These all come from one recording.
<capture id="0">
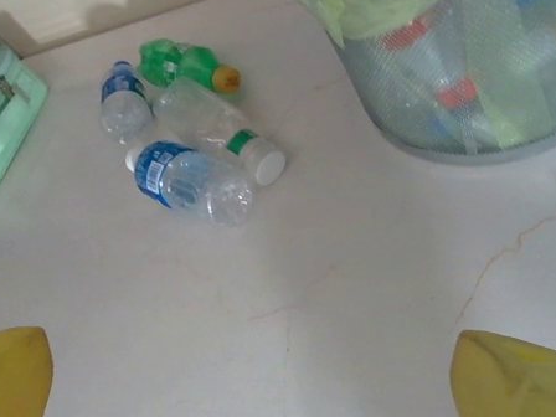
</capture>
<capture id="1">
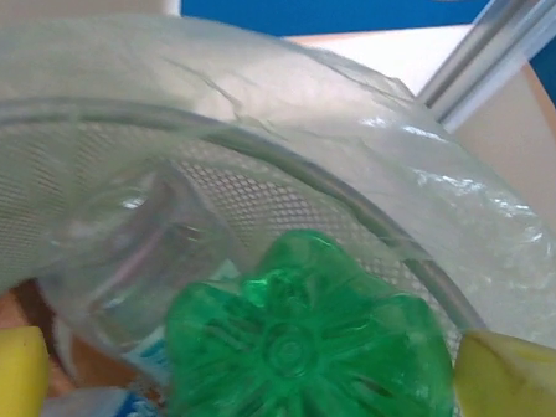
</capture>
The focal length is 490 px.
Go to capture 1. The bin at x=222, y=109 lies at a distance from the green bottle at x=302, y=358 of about 3 inches.
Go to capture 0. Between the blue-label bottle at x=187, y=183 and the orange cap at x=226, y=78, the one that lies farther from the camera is the orange cap.
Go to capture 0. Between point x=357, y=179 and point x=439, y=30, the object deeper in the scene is point x=357, y=179.
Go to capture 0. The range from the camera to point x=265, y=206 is 19 inches.
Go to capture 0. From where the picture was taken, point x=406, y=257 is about 15 inches away.
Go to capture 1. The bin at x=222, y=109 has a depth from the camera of 5 inches.
